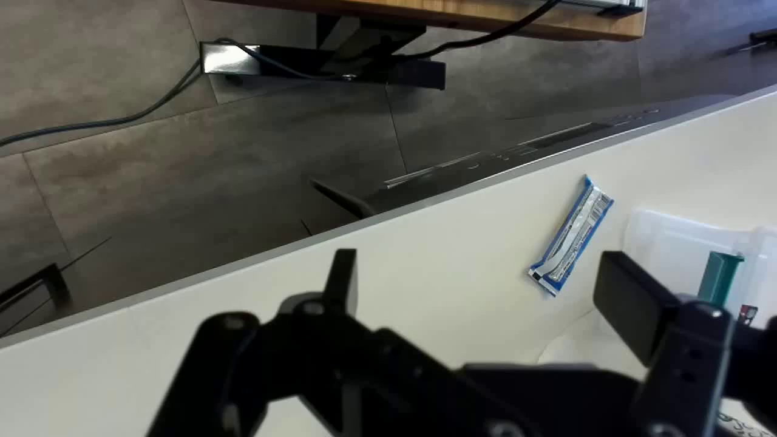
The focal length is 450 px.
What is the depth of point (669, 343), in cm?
9.4
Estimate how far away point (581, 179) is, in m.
0.514
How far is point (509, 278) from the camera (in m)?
0.507
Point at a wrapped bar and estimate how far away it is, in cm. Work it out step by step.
Pixel: (570, 237)
Opposite edges: (541, 286), (599, 188)
Span in pixels = sqrt((599 - 541)^2 + (286 - 188)^2) = 114 px
Physical span ≈ 12.9 cm
Distance = focal length * physical span / span in pixels = 450 * 12.9 / 114 = 50.9 cm
